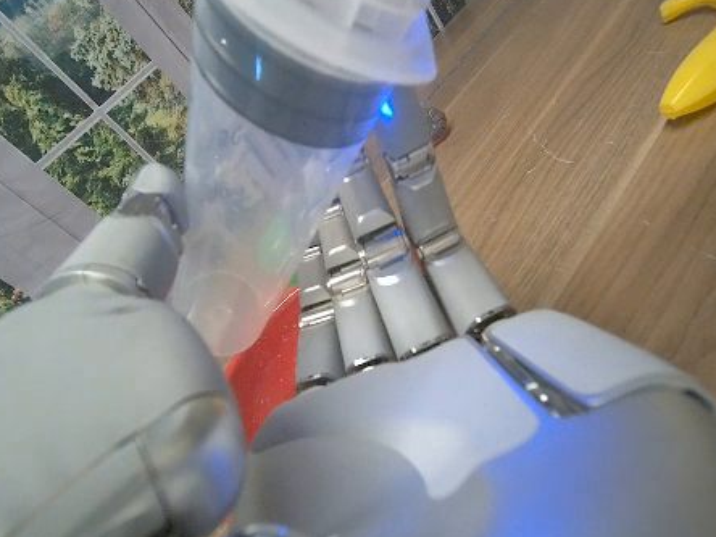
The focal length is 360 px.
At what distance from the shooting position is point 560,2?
51.6cm

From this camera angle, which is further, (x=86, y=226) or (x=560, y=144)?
(x=86, y=226)

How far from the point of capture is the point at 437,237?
0.108 meters

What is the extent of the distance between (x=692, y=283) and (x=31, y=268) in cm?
74.9

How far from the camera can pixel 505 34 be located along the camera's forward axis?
572 mm

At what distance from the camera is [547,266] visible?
220mm

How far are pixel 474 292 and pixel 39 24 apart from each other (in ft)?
2.378

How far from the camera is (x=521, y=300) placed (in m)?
0.215

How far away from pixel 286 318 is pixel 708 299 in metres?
0.245

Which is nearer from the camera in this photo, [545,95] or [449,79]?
[545,95]

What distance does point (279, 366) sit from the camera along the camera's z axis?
0.905 feet

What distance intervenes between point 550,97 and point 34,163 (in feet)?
2.259

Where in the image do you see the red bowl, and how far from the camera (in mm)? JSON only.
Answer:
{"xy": [266, 360], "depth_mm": 274}

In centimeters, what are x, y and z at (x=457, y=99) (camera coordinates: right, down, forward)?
(14.0, -21.8, 50.9)

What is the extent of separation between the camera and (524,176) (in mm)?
295

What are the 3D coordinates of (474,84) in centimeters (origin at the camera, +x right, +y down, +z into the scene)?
(16.4, -23.6, 50.8)

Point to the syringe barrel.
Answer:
(274, 131)

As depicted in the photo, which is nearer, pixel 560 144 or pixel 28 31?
pixel 560 144

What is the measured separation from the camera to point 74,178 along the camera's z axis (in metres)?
0.564
